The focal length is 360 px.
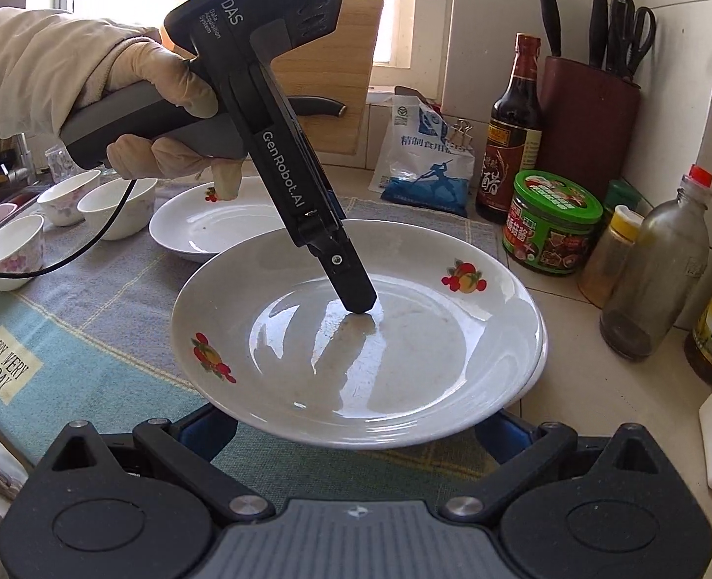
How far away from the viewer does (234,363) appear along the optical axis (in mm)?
147

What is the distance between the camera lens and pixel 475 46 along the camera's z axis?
1.378ft

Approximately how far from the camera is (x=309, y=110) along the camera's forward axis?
44.8 centimetres

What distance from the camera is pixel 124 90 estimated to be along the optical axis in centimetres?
15.1

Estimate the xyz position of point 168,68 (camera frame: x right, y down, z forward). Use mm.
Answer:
(-91, -111, 140)

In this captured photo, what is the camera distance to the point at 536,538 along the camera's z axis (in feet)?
0.138

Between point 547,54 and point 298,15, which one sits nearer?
point 298,15

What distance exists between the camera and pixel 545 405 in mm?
221

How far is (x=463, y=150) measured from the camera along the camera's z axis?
44.4 cm

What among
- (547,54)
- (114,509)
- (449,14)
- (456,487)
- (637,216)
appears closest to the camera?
(114,509)

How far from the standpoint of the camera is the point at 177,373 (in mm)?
228

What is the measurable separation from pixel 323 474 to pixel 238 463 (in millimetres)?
48

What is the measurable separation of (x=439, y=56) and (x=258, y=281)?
54.8cm

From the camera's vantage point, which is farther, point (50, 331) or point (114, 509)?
point (50, 331)

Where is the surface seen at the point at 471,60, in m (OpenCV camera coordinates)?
(0.163, -0.330, 0.434)

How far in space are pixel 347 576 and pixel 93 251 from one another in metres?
0.450

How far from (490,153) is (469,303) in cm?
29.7
